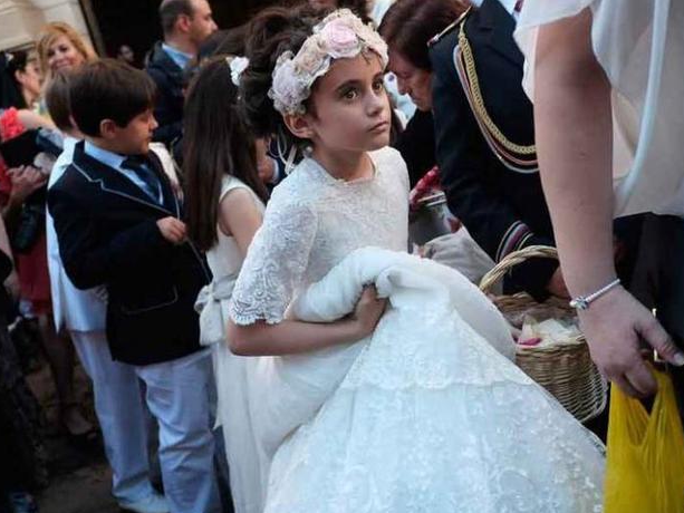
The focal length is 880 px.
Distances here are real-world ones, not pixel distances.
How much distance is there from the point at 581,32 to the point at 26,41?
6.61m

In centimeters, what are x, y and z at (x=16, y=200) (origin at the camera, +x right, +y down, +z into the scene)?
(-175, -30, 473)

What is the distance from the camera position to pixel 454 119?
87.0 inches

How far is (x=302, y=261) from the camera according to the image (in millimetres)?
2093

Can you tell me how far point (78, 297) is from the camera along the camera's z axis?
3844 millimetres

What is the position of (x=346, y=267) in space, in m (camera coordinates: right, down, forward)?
(0.01, 0.02, 2.05)

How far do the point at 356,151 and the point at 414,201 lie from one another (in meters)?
0.75

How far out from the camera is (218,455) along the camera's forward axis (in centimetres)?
383

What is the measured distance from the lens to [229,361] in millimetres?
2989

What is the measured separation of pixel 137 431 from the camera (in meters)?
3.96

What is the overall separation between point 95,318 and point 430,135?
5.65ft

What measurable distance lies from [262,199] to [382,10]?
83.0 inches

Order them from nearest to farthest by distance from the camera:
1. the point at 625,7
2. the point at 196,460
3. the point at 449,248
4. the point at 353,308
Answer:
1. the point at 625,7
2. the point at 353,308
3. the point at 449,248
4. the point at 196,460

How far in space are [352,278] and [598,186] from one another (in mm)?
834

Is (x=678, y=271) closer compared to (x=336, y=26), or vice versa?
(x=678, y=271)

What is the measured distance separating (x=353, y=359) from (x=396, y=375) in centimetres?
17

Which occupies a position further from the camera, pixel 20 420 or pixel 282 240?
pixel 20 420

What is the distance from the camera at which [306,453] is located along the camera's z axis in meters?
1.92

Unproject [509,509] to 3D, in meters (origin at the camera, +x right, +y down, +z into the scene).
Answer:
(0.32, 0.48, 1.67)

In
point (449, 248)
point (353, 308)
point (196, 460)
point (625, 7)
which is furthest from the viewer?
point (196, 460)

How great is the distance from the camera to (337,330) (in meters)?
2.04

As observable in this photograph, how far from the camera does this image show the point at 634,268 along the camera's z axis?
5.07 ft

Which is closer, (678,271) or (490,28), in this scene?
(678,271)
